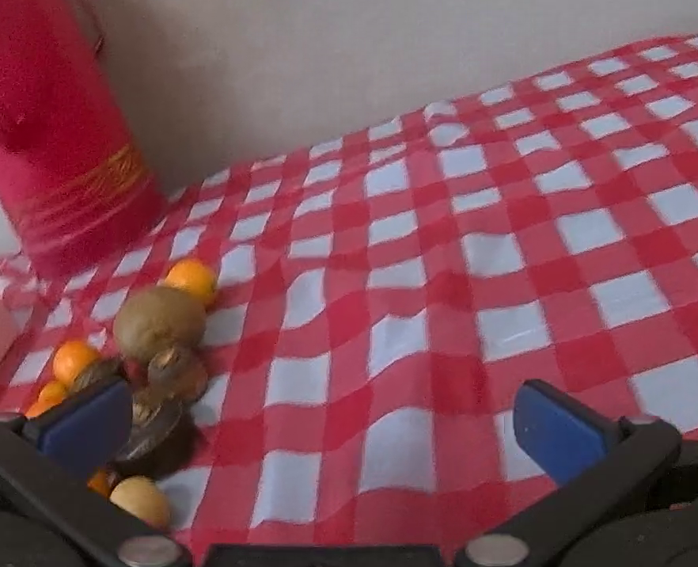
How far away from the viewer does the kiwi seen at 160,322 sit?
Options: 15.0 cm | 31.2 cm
31.2 cm
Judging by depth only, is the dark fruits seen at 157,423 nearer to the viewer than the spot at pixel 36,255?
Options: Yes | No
Yes
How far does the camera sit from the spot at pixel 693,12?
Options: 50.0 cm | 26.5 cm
50.0 cm
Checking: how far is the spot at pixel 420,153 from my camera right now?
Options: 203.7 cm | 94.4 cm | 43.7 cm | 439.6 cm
43.7 cm
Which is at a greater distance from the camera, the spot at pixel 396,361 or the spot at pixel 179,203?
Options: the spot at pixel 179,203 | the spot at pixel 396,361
the spot at pixel 179,203
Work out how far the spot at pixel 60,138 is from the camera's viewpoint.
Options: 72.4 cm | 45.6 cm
45.6 cm
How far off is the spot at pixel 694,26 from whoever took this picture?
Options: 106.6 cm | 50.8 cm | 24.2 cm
50.8 cm
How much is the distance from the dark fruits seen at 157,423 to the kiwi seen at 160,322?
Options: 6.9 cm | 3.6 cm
6.9 cm
